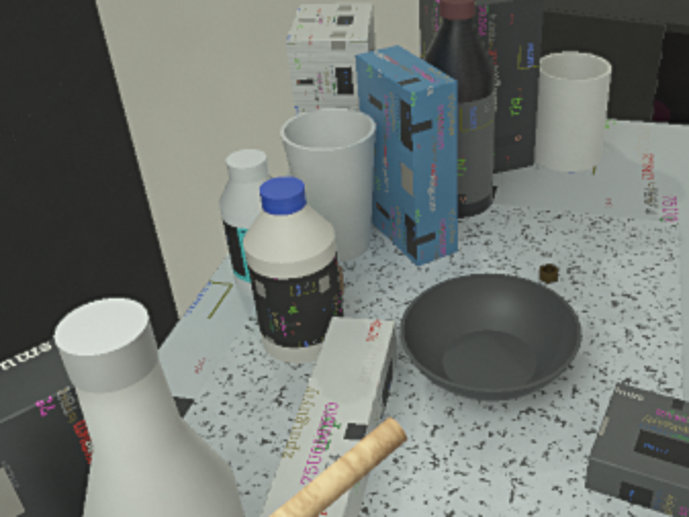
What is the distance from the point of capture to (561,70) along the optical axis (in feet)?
2.679

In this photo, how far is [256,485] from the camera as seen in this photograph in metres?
0.520

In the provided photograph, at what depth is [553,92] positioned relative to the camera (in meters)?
0.768

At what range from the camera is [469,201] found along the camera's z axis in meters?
0.739

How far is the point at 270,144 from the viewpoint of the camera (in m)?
2.918

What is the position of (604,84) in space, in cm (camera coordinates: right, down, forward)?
(24.9, -16.7, 76.1)

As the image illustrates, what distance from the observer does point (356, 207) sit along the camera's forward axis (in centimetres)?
67.7

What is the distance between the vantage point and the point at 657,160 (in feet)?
2.664

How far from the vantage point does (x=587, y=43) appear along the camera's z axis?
1376 mm

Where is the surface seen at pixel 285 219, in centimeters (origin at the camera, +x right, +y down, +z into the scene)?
(-3.8, -2.6, 55.6)
